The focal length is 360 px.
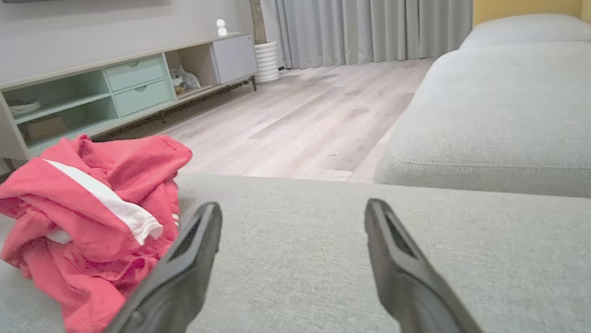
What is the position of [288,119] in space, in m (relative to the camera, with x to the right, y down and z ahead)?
(-0.043, -0.278, 2.154)

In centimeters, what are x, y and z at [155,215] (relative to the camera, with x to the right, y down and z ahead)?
(-14.1, 4.9, 35.4)

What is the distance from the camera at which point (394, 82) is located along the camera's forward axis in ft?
8.72

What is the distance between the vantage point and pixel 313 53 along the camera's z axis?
3915 millimetres

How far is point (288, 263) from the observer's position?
29.8cm

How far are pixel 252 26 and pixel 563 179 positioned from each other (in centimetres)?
327.0

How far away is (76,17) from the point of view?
2.14 metres

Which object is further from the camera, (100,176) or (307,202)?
(307,202)

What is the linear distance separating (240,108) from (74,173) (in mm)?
2381

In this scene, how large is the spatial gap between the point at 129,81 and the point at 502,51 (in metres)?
1.90

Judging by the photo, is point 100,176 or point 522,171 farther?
point 522,171

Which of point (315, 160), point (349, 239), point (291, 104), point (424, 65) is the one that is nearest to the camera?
point (349, 239)

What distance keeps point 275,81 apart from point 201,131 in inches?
57.55

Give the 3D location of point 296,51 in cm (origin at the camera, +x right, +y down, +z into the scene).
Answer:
(1.5, -126.1, 399.6)

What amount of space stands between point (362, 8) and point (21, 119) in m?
2.98

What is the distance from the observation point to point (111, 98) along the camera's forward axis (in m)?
2.02

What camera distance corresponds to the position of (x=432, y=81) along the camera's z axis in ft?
3.19

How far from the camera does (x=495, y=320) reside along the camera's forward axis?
0.22m

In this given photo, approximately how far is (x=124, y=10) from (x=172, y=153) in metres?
2.44

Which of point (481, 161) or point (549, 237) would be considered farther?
point (481, 161)

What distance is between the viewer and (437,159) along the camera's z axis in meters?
0.56

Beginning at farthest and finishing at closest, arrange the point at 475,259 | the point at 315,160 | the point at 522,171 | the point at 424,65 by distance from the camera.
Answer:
the point at 424,65, the point at 315,160, the point at 522,171, the point at 475,259

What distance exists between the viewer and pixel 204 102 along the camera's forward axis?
9.945ft
